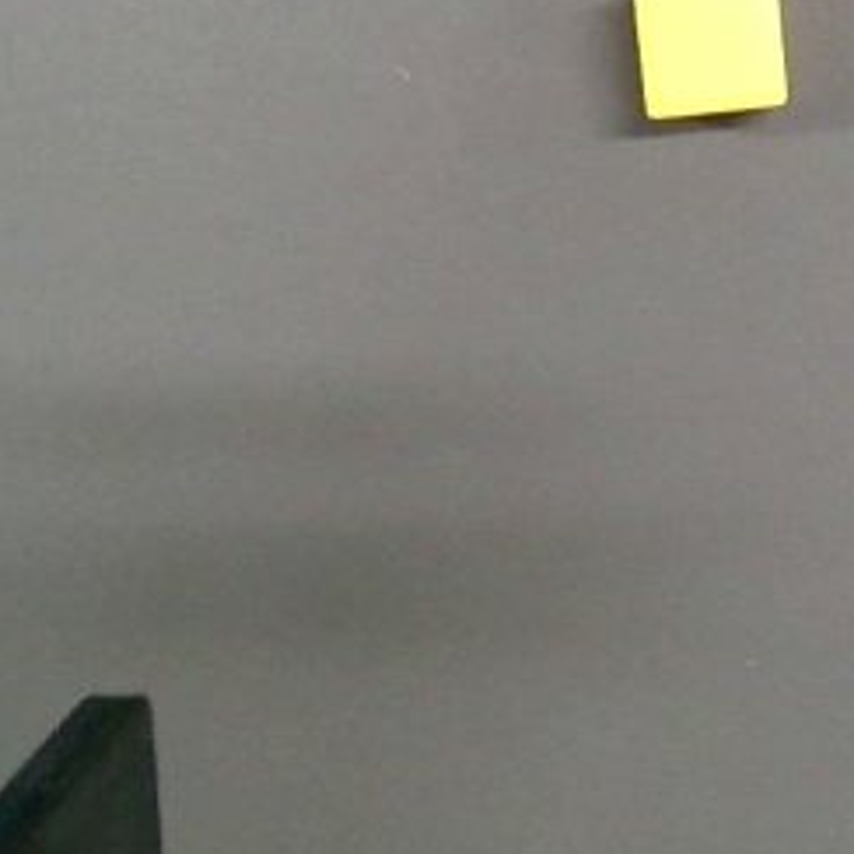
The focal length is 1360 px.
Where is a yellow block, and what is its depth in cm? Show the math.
Location: (712, 29)
Edge pixels: (642, 49), (781, 35)
Size in pixels = sqrt((781 - 642)^2 + (49 - 35)^2) = 140 px
Real size ≈ 4.9 cm
Depth = focal length * real size / size in pixels = 1360 * 4.9 / 140 = 47.6 cm
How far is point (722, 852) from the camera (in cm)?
58.3
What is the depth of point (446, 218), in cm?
54.2
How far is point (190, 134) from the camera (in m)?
0.543
